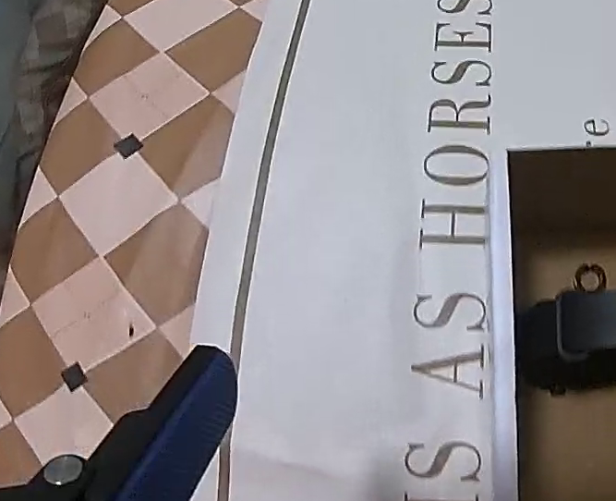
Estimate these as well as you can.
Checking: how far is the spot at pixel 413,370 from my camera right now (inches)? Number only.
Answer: 8.6
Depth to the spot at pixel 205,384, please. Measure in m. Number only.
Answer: 0.103
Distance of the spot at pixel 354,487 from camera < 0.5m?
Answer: yes
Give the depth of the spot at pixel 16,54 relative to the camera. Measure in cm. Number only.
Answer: 32.7
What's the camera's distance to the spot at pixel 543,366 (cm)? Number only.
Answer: 17.9
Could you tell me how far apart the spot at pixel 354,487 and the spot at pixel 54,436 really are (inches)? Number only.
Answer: 5.8
